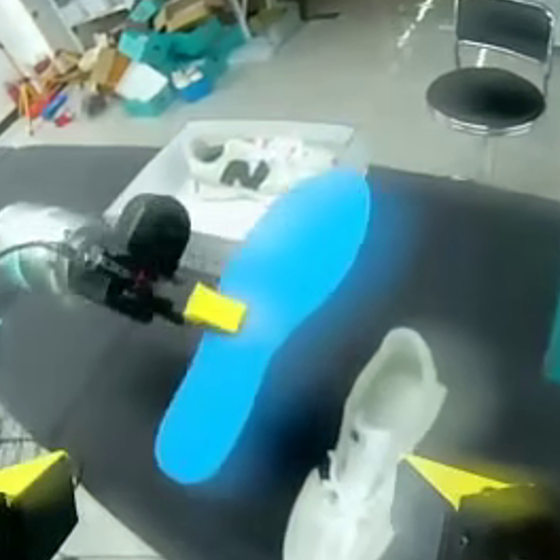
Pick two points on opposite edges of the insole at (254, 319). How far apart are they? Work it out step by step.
Physical size ≈ 26.3 cm
Edges: (159, 467), (350, 171)
Size in the image = √((350 − 159)² + (467 − 171)²) = 352 px
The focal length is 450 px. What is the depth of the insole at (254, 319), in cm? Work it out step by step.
Depth = focal length × physical size ÷ size in the image = 450 × 26.3 ÷ 352 = 33.6 cm
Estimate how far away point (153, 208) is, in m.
0.38
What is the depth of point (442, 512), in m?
0.08
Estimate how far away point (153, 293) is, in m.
0.36
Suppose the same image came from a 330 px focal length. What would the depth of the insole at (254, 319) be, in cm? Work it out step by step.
Depth = focal length × physical size ÷ size in the image = 330 × 26.3 ÷ 352 = 24.7 cm
